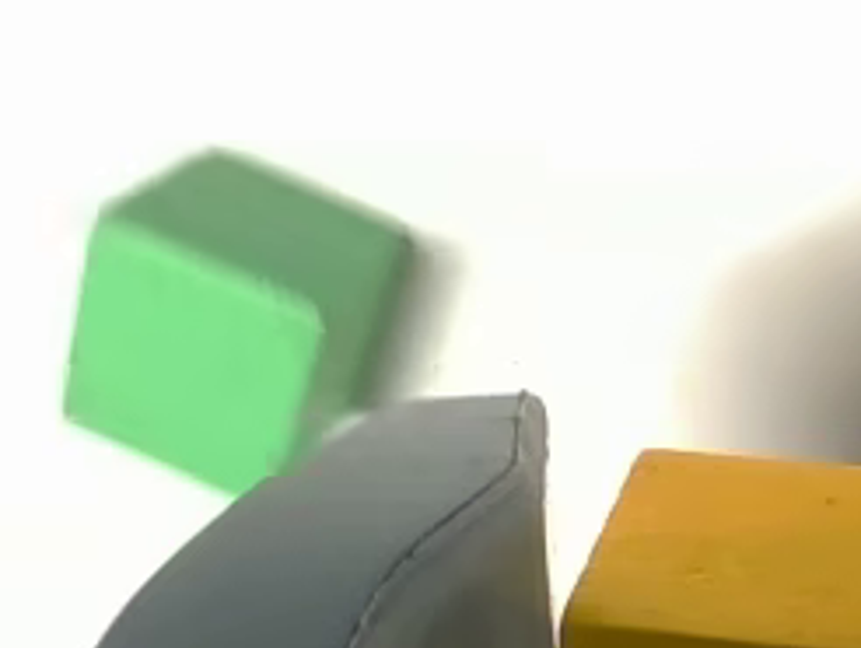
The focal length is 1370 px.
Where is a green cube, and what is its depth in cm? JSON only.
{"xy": [239, 295], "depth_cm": 20.8}
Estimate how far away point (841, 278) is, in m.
0.22
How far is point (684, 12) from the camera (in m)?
0.21
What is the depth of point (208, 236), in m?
0.21
